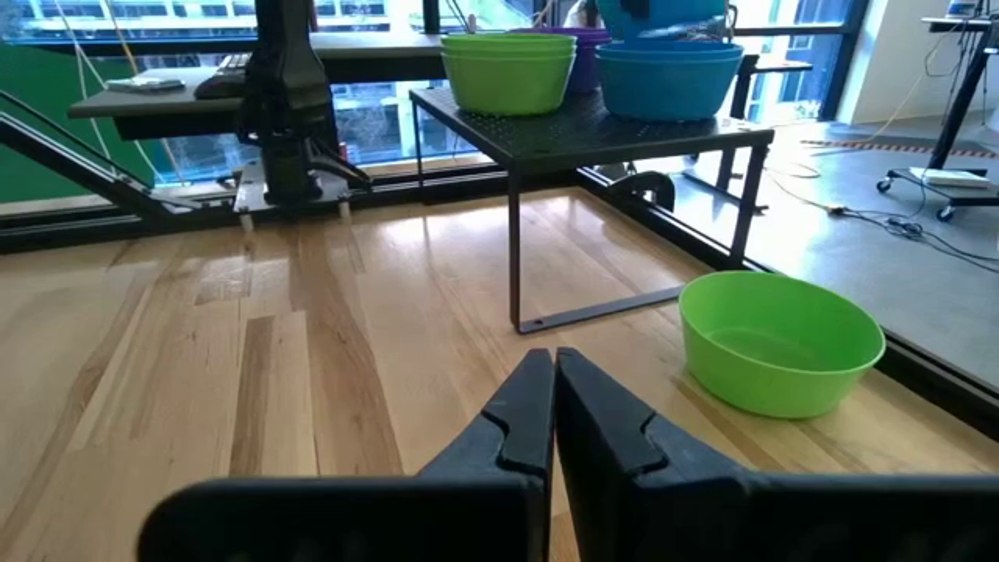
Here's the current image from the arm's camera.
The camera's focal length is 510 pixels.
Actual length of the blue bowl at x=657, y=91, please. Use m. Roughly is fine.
0.10 m.
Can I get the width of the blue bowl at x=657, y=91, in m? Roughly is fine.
0.05 m.
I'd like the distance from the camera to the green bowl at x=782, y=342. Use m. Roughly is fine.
0.37 m.
